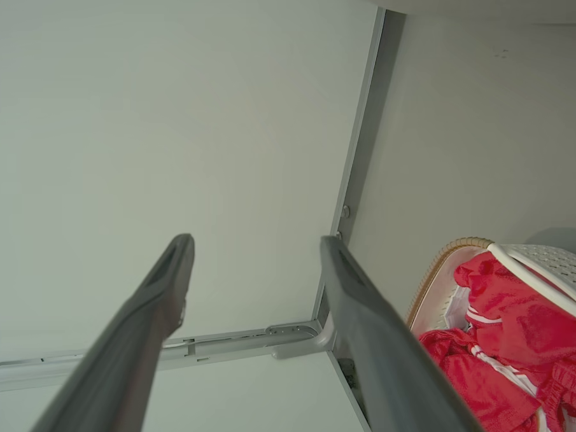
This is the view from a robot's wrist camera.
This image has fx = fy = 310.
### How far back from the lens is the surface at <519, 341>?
Approximately 33.1 centimeters.

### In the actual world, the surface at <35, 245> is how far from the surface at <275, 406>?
Straight line: 70.3 centimeters.

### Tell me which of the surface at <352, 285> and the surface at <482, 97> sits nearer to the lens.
Looks like the surface at <352, 285>.

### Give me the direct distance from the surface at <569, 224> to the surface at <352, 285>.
It comes to 48.0 centimeters.

